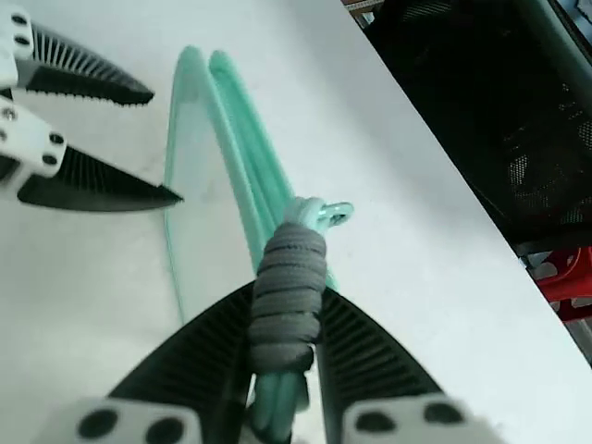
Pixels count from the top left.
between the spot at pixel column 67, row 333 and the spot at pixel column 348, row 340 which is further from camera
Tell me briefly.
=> the spot at pixel column 67, row 333
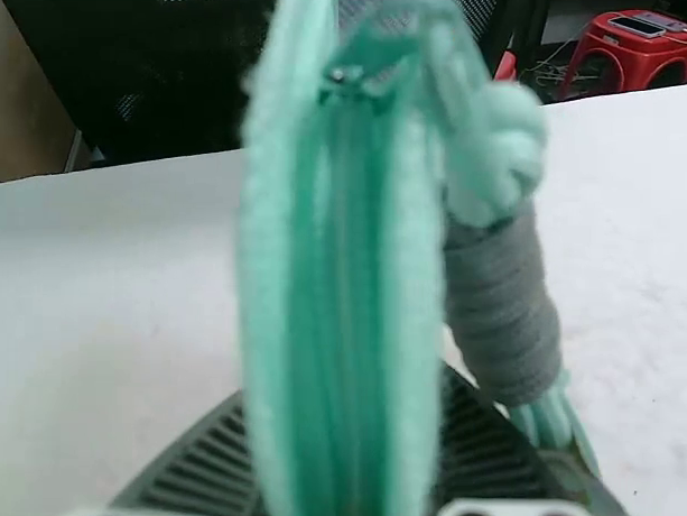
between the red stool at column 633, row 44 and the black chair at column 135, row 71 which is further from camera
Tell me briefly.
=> the red stool
